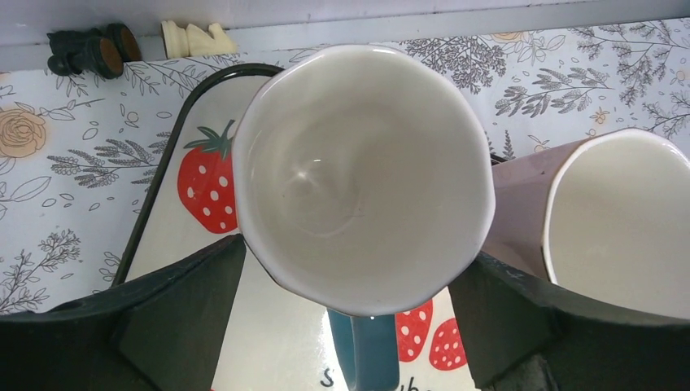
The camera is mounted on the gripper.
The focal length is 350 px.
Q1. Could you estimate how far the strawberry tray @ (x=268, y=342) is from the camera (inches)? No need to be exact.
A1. 8 in

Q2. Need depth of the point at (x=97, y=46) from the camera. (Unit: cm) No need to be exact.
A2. 18 cm

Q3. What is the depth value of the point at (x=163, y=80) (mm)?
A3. 201 mm

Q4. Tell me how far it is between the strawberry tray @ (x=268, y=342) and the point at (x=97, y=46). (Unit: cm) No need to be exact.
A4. 18 cm

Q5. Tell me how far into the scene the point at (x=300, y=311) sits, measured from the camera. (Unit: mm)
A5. 208 mm

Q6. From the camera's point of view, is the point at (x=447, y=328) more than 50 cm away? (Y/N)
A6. N

